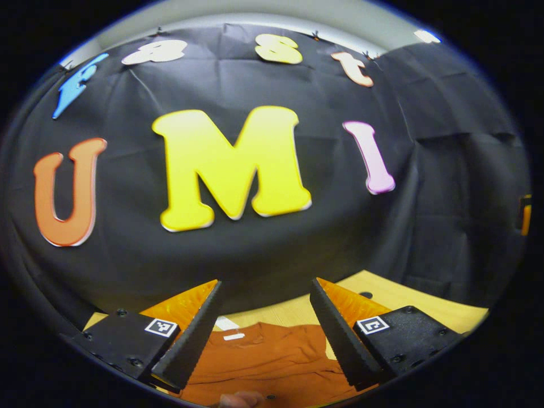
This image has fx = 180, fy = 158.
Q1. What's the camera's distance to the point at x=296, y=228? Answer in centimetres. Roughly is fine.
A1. 43 centimetres.

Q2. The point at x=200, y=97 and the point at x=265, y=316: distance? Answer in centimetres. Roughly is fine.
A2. 70 centimetres.

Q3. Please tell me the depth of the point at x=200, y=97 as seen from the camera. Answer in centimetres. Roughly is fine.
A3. 35 centimetres.

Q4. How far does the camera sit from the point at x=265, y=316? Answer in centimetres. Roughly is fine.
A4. 43 centimetres.

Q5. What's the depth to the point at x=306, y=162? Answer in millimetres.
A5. 430 millimetres.

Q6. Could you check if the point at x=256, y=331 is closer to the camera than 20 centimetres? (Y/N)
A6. N.

